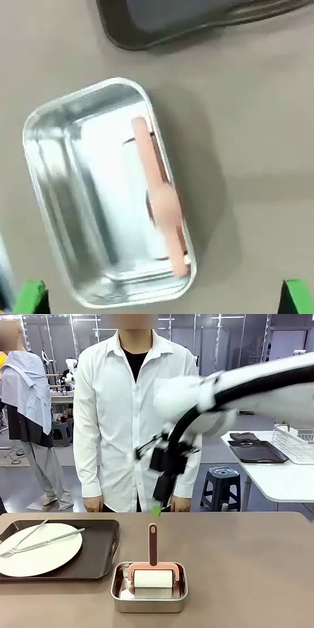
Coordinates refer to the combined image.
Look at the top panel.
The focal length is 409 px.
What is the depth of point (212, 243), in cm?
37.2
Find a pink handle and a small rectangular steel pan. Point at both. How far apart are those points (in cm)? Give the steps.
Pink handle: at (163, 199), depth ~ 31.5 cm
Small rectangular steel pan: at (106, 192), depth ~ 40.0 cm
Difference across the image ~ 5.8 cm
Depth difference = 40.0 - 31.5 = 8.5 cm
Total distance = sqrt(difference across the image**2 + depth difference**2) = sqrt(5.8**2 + 8.5**2) = 10.3 cm
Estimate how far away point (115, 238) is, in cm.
40.3
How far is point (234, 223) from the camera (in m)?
0.363
